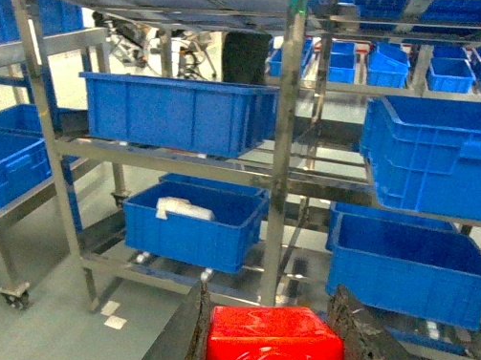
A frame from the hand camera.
Prompt: Not the length, the width: how wide is the large deep-blue crate at 217,243?
Response: roughly 18.0 in

Prompt: What's the depth to the large deep-blue crate at 217,243?
Response: roughly 47.7 in

Prompt: Checking: how far is the large deep-blue crate at 217,243 from the large dark blue crate at 424,272?
Response: roughly 23.5 in

